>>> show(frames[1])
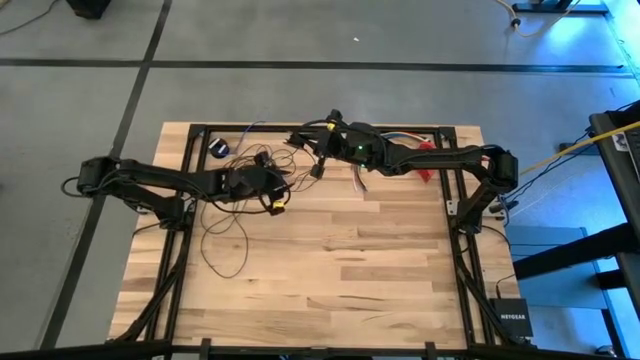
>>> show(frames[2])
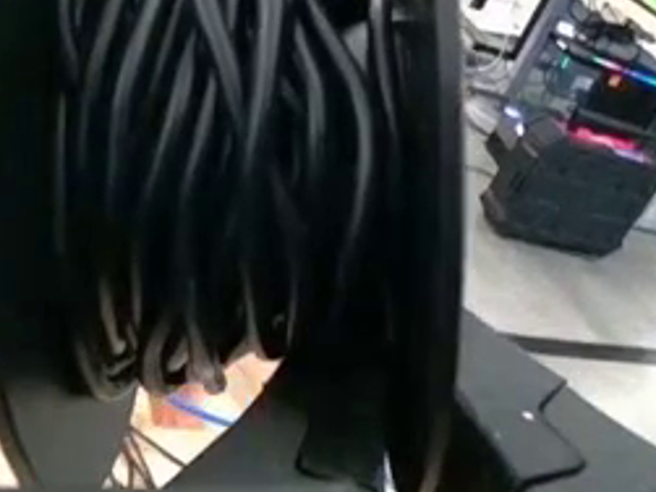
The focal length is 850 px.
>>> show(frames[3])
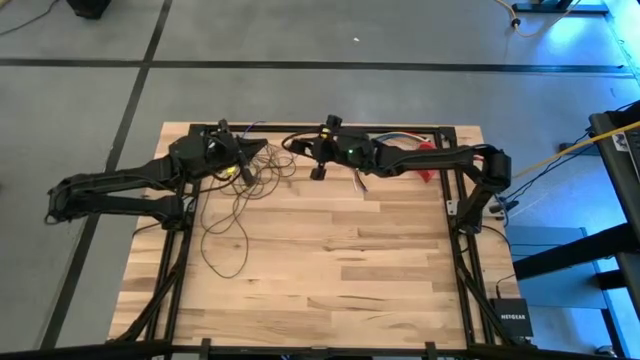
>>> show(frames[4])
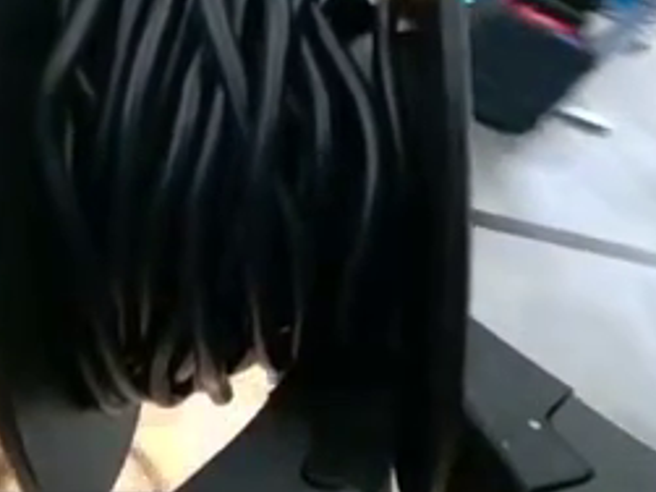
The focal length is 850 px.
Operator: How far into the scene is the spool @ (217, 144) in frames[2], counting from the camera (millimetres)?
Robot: 94 mm
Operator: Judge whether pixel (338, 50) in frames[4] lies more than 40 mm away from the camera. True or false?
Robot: True
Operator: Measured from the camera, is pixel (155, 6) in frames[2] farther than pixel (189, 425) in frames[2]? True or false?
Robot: False
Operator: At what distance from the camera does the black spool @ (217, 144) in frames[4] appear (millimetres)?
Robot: 84 mm
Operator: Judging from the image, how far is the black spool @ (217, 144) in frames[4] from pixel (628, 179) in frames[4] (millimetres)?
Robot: 3359 mm
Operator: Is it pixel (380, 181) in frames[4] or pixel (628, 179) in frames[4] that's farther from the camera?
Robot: Pixel (628, 179) in frames[4]
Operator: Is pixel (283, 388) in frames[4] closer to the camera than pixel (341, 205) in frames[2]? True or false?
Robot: True
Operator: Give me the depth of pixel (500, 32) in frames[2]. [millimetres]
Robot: 3809 mm
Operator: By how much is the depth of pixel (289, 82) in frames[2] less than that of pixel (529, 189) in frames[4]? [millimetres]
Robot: 2598 mm
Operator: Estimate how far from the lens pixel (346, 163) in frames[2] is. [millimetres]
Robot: 94 mm
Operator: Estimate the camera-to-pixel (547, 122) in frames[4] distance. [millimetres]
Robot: 3138 mm
